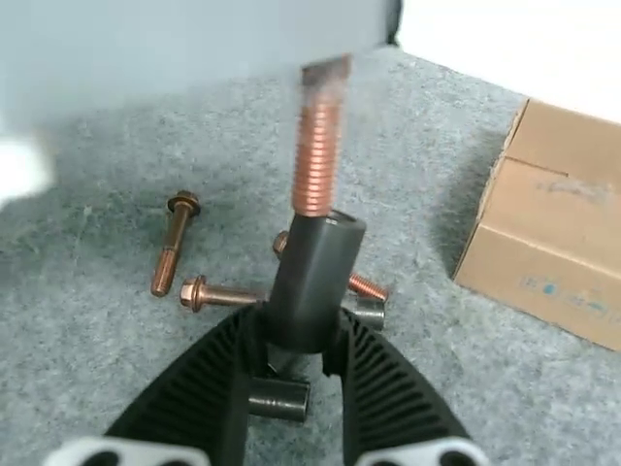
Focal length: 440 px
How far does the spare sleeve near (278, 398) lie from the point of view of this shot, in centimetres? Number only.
20.0
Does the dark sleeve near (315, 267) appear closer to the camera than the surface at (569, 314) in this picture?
yes
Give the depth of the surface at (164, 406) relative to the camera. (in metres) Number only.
0.082
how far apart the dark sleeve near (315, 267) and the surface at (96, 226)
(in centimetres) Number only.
22.9
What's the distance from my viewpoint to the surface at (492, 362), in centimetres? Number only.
23.0
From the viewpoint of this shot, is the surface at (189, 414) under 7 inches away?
yes
